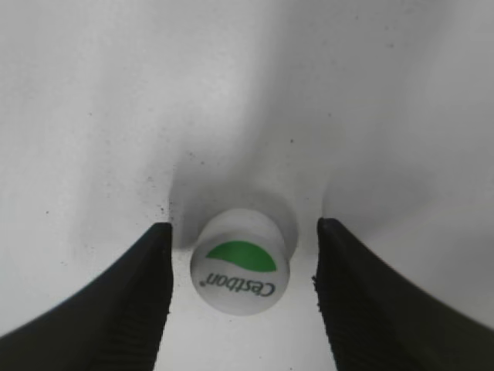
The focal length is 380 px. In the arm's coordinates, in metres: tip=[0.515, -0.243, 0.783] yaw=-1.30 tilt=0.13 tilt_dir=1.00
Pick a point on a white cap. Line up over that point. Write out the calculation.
White cap: pixel (240, 270)
Where the gripper would land: (245, 250)
Error right in the picture ≈ -0.002 m
Error up in the picture ≈ -0.003 m
Picture right, in the arm's axes = (cos(yaw), sin(yaw)) = (cos(-1.30), sin(-1.30)) = (0.267, -0.964)
Picture up, in the arm's axes = (-sin(yaw), cos(yaw)) = (0.964, 0.267)
Move = error right × picture right + error up × picture up = -0.002 × (0.267, -0.964) + (-0.003) × (0.964, 0.267) = (-0.003, 0.001) m
Target = tip + move = (0.515, -0.243) + (-0.003, 0.001) = (0.512, -0.242) m
Length of the move = √((-0.003)² + 0.001²) = 0.003 m
Already lined up (within 0.02 m)? 0.003 < 0.02, so yes
